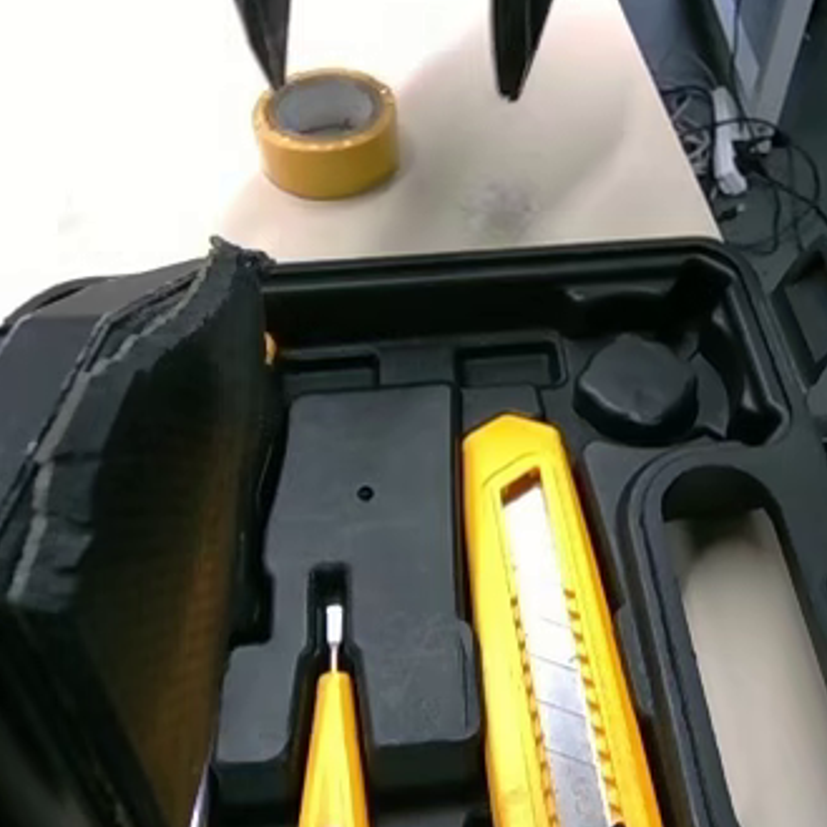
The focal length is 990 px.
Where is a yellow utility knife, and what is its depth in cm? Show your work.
Location: (556, 649)
Endpoints: (482, 663), (612, 633)
Span in the image = sqrt((612 - 482)^2 + (663 - 633)^2) = 133 px
Physical span: about 2.9 cm
Distance = focal length * physical span / span in the image = 990 * 2.9 / 133 = 21.6 cm
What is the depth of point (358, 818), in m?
0.191
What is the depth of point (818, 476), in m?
0.241
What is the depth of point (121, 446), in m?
0.062
